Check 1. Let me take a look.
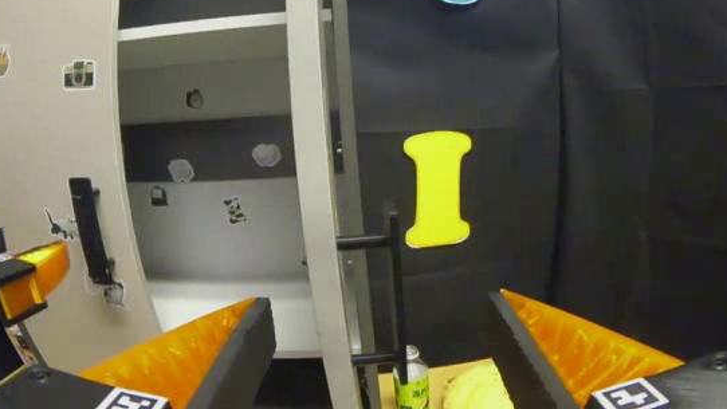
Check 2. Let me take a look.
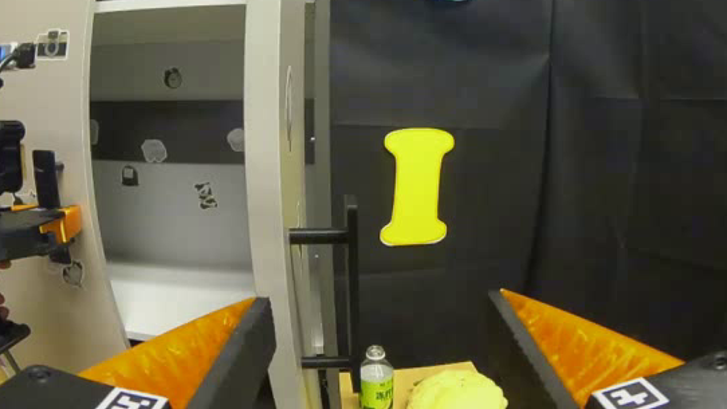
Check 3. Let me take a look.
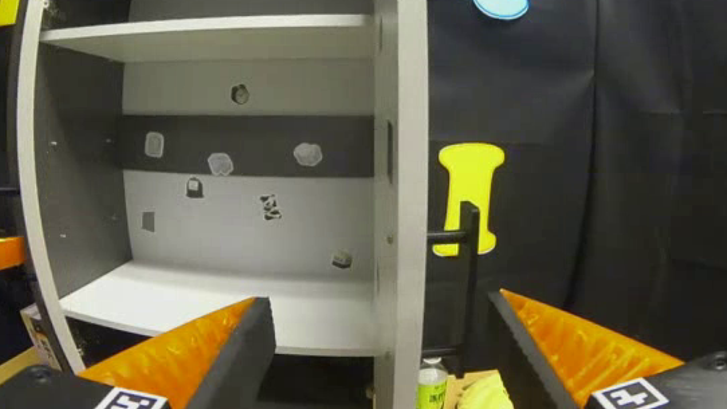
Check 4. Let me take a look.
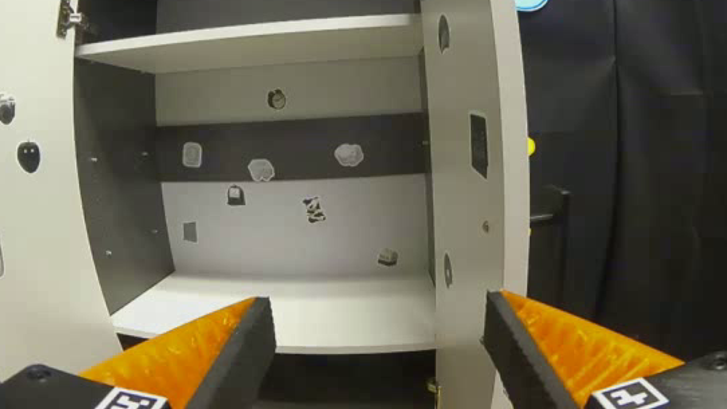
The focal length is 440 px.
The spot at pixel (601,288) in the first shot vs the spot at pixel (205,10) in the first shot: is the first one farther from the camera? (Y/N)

Y

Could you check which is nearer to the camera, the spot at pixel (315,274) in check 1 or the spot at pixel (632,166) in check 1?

the spot at pixel (315,274) in check 1

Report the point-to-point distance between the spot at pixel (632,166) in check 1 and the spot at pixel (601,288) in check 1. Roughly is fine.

37 centimeters

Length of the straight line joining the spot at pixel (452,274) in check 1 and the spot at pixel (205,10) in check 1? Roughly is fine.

87 centimeters

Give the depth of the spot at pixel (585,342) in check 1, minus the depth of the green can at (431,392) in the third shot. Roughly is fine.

-61 centimeters

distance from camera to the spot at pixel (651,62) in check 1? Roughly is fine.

72 centimeters

